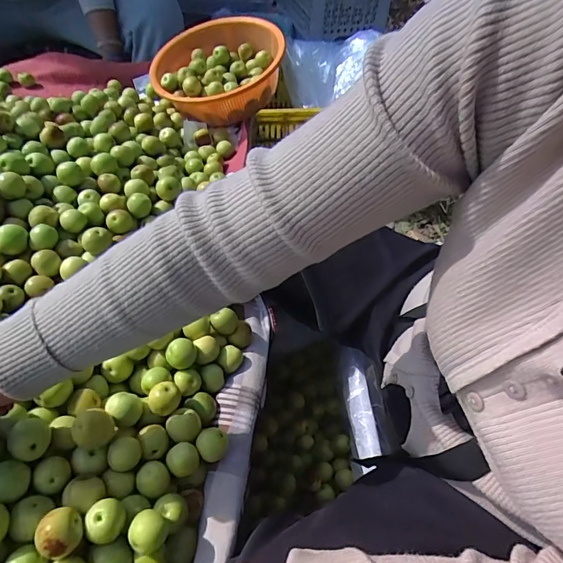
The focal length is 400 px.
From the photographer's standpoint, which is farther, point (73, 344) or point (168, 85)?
point (168, 85)

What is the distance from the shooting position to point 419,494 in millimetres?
368

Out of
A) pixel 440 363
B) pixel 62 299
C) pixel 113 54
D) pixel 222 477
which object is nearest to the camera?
pixel 440 363

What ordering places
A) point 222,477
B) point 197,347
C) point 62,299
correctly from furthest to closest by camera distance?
point 197,347 > point 222,477 > point 62,299

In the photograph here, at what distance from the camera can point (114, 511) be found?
1.109ft

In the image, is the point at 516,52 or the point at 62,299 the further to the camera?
the point at 62,299

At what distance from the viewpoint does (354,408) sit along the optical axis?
0.623 meters

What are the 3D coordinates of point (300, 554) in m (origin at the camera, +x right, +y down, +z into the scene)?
(0.013, 0.187, 0.276)

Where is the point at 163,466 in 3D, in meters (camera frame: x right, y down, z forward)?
(-0.114, 0.178, 0.389)

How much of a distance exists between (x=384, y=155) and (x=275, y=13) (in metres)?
1.866

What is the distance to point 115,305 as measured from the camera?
0.283 meters

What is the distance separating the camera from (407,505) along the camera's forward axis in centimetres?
35.3

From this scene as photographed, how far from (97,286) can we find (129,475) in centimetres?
20.7

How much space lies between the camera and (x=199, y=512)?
0.394 metres

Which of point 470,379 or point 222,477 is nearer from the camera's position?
point 470,379

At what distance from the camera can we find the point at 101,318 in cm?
28.6

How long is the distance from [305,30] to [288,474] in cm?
138.2

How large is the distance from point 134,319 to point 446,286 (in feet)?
0.692

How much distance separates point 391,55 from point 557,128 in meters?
0.087

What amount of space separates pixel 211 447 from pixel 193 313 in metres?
0.177

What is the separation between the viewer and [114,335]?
0.957ft

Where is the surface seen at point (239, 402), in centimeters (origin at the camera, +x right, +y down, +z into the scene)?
(-4.9, 13.9, 46.1)

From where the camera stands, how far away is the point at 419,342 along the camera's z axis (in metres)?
0.403
